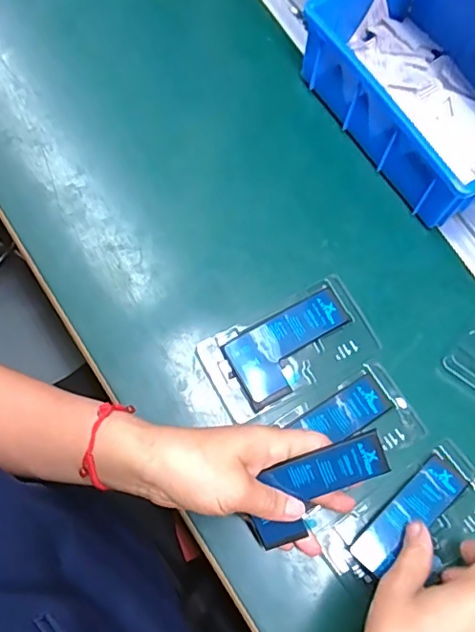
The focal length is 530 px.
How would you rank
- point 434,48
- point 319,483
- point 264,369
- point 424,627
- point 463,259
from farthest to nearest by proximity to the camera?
point 434,48, point 463,259, point 264,369, point 319,483, point 424,627

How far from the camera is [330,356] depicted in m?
0.41

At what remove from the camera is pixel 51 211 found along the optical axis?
0.47 meters

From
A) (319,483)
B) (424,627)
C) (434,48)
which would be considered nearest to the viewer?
(424,627)

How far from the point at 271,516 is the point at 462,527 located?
150 millimetres

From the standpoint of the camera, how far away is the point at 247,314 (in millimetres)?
425

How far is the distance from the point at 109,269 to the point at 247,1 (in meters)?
0.28

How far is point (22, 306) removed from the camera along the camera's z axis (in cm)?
122.1

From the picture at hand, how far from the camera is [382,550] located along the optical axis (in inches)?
14.27

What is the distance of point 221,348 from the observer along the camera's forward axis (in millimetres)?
417

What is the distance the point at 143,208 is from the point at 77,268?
0.07 metres

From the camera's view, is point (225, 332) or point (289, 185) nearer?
point (225, 332)

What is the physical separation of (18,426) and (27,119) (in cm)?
28.2

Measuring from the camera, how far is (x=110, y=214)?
1.514 feet

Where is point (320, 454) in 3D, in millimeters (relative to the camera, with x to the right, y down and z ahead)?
(54, 91, 338)

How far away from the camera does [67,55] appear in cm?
52.3

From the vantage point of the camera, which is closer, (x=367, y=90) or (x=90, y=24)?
(x=367, y=90)

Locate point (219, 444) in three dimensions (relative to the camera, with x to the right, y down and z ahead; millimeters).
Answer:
(-11, 80, 320)

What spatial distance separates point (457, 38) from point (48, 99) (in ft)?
1.16

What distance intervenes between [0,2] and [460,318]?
0.50m

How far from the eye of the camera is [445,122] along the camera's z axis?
46.8cm

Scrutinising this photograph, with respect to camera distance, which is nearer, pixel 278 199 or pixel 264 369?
pixel 264 369

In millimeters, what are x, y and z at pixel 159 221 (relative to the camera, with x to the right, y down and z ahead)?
(-64, -75, 457)
